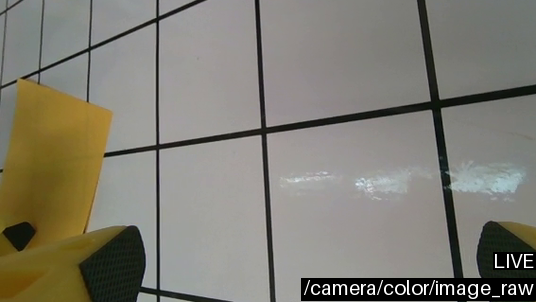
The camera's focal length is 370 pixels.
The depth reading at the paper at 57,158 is 0.353 meters.
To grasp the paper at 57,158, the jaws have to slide left.
